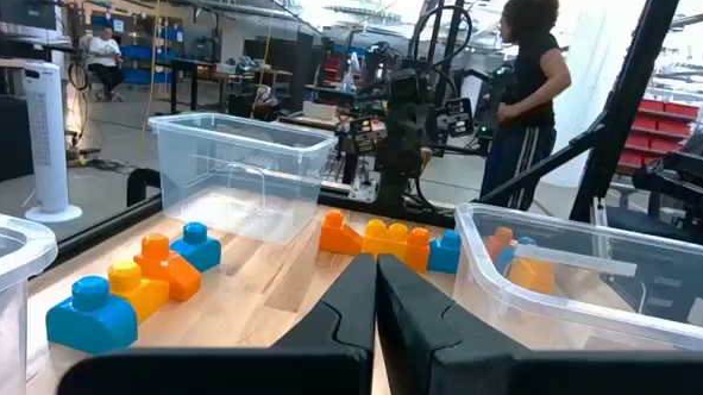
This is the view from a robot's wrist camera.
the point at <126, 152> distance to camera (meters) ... 3.93
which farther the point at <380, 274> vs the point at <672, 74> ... point at <672, 74>
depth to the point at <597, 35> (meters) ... 4.39
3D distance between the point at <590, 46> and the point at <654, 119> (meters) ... 1.08
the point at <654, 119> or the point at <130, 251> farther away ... point at <654, 119>
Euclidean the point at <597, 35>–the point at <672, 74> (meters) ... 0.88
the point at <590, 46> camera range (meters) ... 4.44
